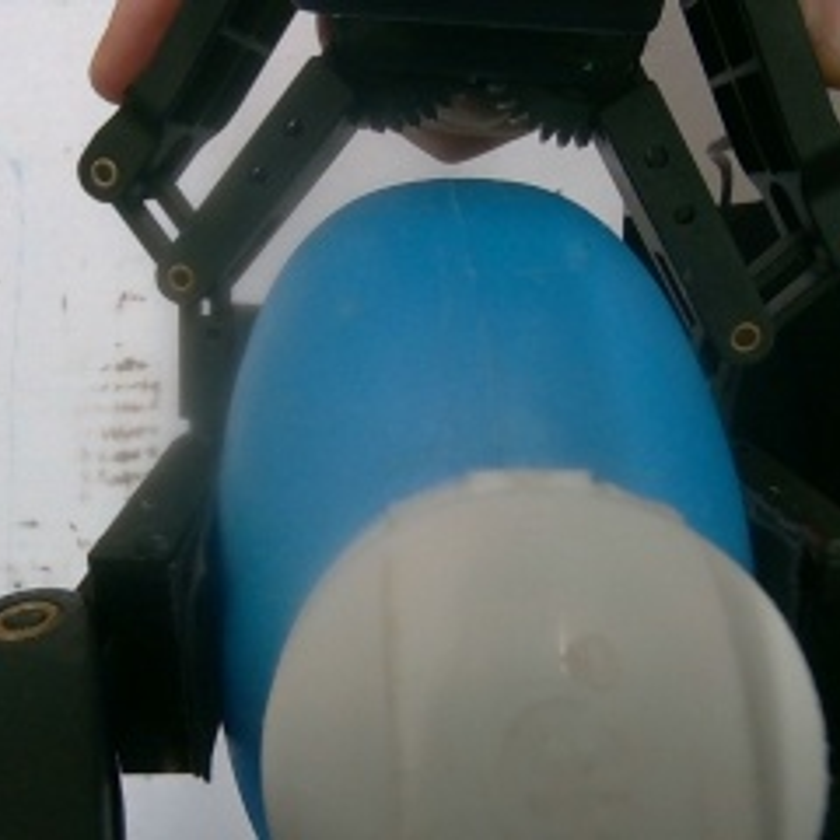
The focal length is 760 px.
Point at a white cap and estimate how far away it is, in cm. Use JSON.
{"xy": [544, 680], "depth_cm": 5.4}
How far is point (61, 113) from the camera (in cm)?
38.7
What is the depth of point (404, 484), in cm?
6.9
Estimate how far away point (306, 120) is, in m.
0.139
